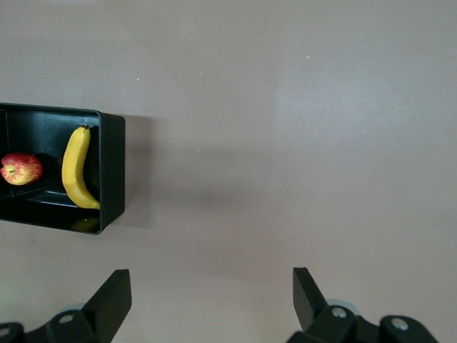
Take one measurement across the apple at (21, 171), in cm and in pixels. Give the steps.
Physical size ≈ 7.1 cm
Endpoints: (21, 152), (21, 184)
Size in pixels = 184 - 152 = 32 px
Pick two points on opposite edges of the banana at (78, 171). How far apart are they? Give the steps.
Physical size ≈ 16.3 cm
Endpoints: (73, 132), (83, 207)
Size in pixels = sqrt((83 - 73)^2 + (207 - 132)^2) = 76 px
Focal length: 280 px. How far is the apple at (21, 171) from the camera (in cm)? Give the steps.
Depth = focal length * physical size / size in pixels = 280 * 7.1 / 32 = 62.1 cm
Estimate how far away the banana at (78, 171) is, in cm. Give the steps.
Depth = focal length * physical size / size in pixels = 280 * 16.3 / 76 = 60.1 cm
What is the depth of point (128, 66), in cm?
57.5
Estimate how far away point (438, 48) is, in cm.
47.6
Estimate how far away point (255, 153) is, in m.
0.56
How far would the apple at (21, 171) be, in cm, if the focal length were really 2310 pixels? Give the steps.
Depth = focal length * physical size / size in pixels = 2310 * 7.1 / 32 = 512.5 cm
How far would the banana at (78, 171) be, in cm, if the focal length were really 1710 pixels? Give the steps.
Depth = focal length * physical size / size in pixels = 1710 * 16.3 / 76 = 366.8 cm
